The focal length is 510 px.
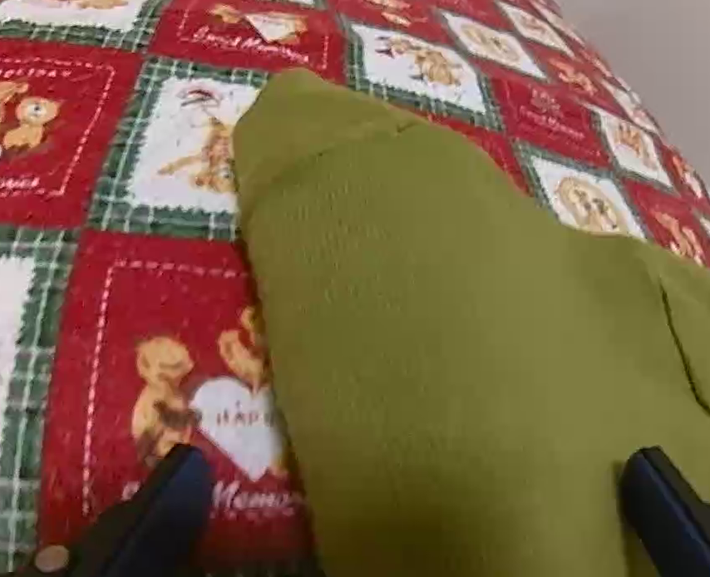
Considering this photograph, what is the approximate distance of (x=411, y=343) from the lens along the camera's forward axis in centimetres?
10.6

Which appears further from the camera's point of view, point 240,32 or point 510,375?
point 240,32

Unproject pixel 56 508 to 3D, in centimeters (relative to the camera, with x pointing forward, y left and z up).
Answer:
(8.9, 6.6, -4.6)

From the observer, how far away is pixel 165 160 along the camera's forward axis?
0.529 ft

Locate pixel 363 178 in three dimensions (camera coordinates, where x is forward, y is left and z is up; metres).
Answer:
(0.129, -0.002, 0.028)

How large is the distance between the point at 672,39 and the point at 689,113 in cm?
27.1

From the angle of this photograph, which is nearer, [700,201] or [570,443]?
[570,443]

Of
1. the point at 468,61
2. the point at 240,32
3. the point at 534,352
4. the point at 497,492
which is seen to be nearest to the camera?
the point at 497,492

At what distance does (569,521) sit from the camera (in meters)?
0.088

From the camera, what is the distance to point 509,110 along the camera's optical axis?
0.292m

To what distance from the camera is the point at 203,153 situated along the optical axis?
0.558ft

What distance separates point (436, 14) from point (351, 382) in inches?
14.01

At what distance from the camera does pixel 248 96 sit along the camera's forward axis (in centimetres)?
19.9

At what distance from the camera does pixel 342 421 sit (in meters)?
0.103

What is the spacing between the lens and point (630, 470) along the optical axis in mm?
99

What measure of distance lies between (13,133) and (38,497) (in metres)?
0.122

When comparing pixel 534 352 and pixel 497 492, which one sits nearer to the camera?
pixel 497 492

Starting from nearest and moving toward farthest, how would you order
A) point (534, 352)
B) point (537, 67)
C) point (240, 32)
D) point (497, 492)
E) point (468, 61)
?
point (497, 492), point (534, 352), point (240, 32), point (468, 61), point (537, 67)

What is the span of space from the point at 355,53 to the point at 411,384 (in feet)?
0.705

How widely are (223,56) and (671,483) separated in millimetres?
229

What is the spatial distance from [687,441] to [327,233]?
124 mm

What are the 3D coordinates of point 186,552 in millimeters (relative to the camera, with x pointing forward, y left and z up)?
(91, 36, -53)

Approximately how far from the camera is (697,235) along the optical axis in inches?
12.63
